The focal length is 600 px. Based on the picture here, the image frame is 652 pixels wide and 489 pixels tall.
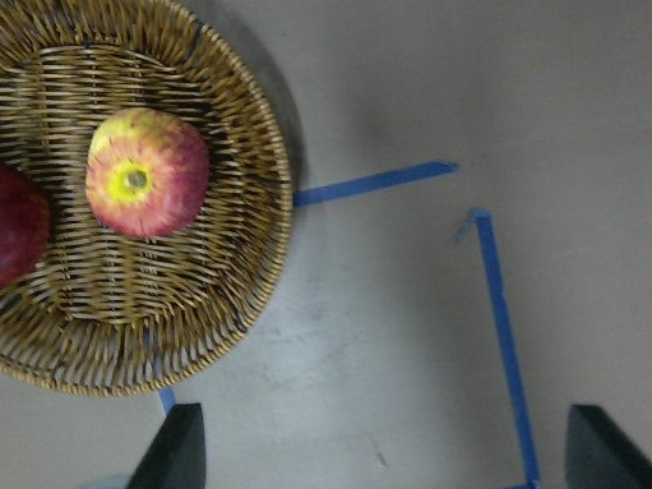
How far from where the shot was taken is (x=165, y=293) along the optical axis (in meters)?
0.403

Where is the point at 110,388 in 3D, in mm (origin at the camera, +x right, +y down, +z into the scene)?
(-140, 94, 391)

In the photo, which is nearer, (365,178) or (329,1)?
(329,1)

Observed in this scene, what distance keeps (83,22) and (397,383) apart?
31.2 cm

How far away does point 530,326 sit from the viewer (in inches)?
16.21

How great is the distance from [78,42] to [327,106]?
6.20 inches

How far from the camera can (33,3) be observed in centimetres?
34.2

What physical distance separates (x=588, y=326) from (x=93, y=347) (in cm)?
33.7

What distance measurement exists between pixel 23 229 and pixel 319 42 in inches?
8.27

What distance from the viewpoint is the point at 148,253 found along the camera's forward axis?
1.306 ft

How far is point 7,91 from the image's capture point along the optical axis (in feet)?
1.216

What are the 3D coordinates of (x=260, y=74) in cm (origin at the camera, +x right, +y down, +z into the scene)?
(-4.1, -10.6, 37.0)

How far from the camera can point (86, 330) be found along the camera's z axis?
408 millimetres

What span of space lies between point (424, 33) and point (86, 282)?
0.274m

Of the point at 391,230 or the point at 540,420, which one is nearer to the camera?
the point at 391,230

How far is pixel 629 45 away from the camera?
0.358m

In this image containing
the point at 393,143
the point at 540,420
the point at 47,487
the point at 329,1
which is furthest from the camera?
the point at 47,487

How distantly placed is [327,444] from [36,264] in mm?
240

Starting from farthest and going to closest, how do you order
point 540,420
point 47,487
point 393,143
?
1. point 47,487
2. point 540,420
3. point 393,143

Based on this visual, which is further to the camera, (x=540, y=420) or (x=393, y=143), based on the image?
(x=540, y=420)

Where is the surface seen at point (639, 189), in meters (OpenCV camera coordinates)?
(0.204, -0.036, 0.383)

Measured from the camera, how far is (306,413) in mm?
436

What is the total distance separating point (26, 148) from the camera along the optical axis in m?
0.381
